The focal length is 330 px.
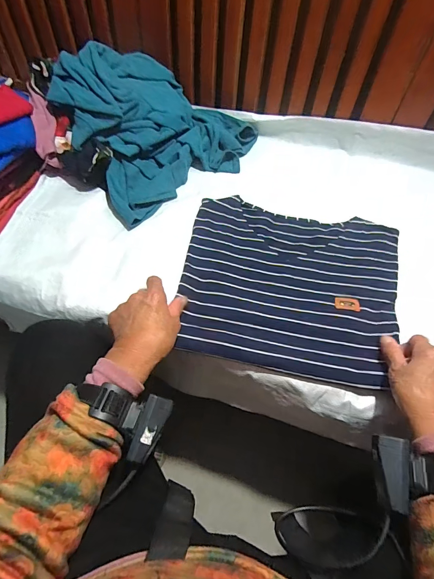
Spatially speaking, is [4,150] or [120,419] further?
[4,150]

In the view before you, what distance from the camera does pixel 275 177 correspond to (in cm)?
67.1

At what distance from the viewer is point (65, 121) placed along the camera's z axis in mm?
577

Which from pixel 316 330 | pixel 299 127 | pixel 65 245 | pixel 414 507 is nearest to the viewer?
pixel 414 507

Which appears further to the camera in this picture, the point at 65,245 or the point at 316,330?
the point at 65,245

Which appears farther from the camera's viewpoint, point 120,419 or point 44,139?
point 44,139

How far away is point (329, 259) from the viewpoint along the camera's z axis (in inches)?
21.04

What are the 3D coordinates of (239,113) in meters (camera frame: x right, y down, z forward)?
(0.045, -0.356, 0.676)

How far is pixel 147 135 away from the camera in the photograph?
1.995ft

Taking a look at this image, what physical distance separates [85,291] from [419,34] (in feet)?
2.075

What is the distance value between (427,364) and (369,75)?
0.482m

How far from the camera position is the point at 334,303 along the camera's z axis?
49.2 cm

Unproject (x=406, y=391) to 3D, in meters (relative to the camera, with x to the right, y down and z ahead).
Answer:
(0.212, 0.114, 0.374)

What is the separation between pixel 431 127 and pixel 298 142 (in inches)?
9.20

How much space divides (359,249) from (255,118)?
34.0 cm

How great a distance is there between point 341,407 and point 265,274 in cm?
21.7

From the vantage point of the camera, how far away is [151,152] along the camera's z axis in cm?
62.2

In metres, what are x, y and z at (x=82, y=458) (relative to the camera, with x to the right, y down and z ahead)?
(-0.124, 0.155, 0.307)

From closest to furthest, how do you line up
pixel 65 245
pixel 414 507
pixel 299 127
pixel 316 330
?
pixel 414 507
pixel 316 330
pixel 65 245
pixel 299 127

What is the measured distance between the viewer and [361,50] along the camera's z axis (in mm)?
544

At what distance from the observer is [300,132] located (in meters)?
0.672

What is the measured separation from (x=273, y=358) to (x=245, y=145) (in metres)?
0.432

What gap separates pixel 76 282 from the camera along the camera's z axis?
50.9 centimetres
